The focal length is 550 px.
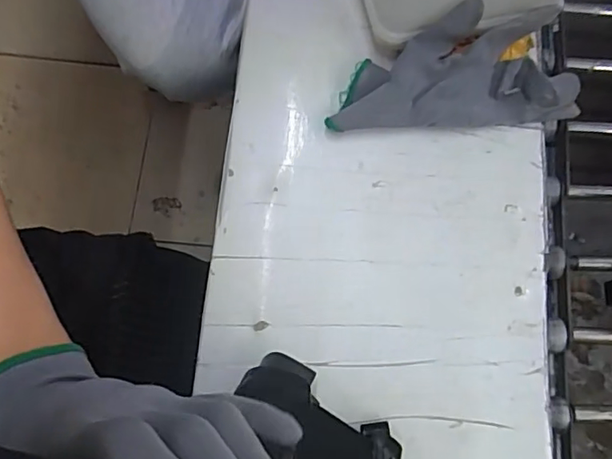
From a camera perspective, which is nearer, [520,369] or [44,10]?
[520,369]

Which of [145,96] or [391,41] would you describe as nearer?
[391,41]

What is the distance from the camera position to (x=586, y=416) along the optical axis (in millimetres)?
383

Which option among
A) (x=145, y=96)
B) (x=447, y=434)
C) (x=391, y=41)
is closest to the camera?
(x=447, y=434)

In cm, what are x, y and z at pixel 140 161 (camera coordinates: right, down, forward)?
(-36.4, -15.2, 123.8)

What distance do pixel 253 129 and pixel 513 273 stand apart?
211 mm

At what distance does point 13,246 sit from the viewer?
30.8cm

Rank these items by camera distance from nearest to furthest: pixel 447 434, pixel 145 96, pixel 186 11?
pixel 447 434 → pixel 186 11 → pixel 145 96

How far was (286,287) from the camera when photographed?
0.367 metres

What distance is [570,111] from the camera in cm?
40.0

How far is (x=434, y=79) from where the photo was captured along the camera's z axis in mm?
377

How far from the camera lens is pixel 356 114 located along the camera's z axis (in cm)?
38.4

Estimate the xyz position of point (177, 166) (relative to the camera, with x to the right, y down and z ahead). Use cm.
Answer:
(-28.0, -13.8, 122.0)

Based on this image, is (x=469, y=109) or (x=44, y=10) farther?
(x=44, y=10)

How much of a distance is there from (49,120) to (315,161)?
108.4 cm

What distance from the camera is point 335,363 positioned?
356 mm

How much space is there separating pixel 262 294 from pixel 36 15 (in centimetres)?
127.6

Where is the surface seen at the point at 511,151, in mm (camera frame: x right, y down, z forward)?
(152, -58, 394)

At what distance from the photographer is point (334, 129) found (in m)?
0.391

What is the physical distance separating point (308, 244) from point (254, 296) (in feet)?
0.164

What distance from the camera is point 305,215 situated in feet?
1.247

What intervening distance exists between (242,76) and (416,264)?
193 millimetres

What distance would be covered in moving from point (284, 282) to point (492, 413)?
16.1cm
